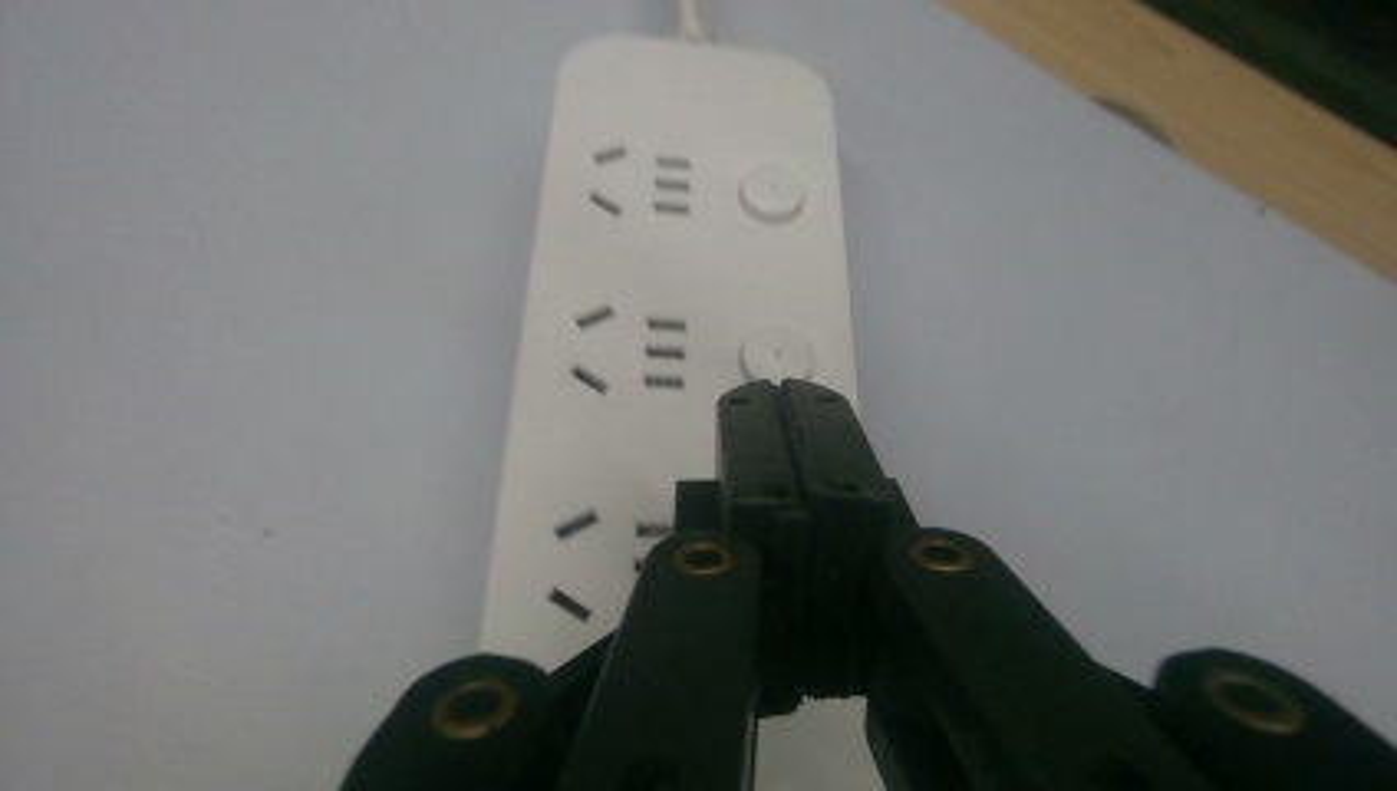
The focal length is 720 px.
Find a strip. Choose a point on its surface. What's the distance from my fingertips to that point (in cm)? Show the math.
Where the fingertips would meet: pixel (754, 436), depth: about 11.2 cm
Strip: pixel (660, 262), depth: about 14.9 cm
Ahead = object depth - fingertip depth = 14.9 - 11.2 = 3.7 cm
Right of the fingertips: about -1.6 cm
Down from the fingertips: about -3.4 cm
Straight-line distance = sqrt(ahead^2 + right^2 + down^2) = sqrt(3.7^2 + (-1.6)^2 + (-3.4)^2) = 5.3 cm
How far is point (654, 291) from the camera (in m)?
0.146
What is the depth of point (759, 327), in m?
0.145
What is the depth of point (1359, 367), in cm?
20.6
